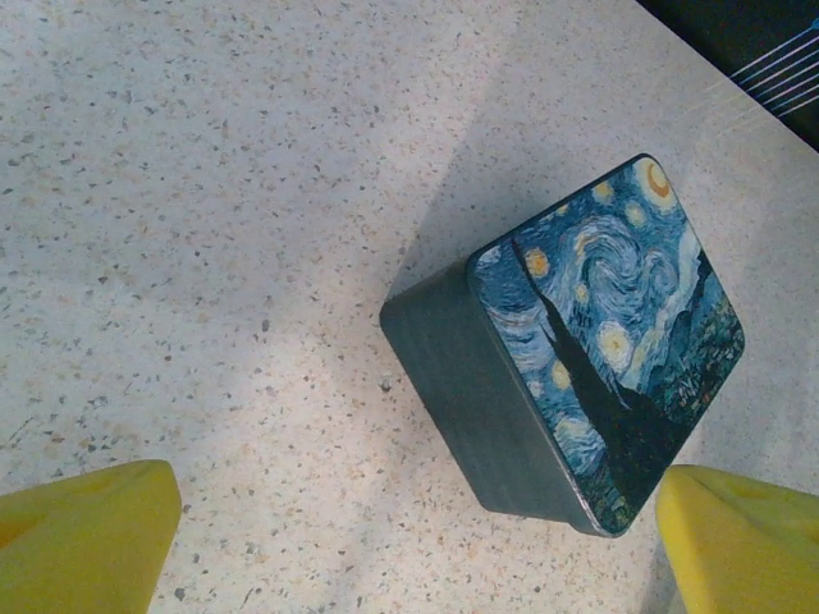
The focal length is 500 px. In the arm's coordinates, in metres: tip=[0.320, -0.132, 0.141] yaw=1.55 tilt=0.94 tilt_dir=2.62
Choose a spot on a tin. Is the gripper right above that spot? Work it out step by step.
Tin: pixel (603, 346)
Going straight down, the gripper lands at: (237, 475)
Offset right in the image ~ 0.131 m
Offset up in the image ~ 0.055 m
Image right, in the arm's axes = (cos(yaw), sin(yaw)) = (cos(1.55), sin(1.55)) = (0.021, 1.000)
Image up, in the arm's axes = (-sin(yaw), cos(yaw)) = (-1.000, 0.021)
Move = offset right * image right + offset up * image up = 0.131 * (0.021, 1.000) + 0.055 * (-1.000, 0.021) = (-0.052, 0.132) m
New position = tip + move = (0.320, -0.132) + (-0.052, 0.132) = (0.268, 0.000) m
Distance to move = sqrt((-0.052)**2 + 0.132**2) = 0.142 m
Lined up (within 0.02 m)? 0.142 >= 0.02, so no
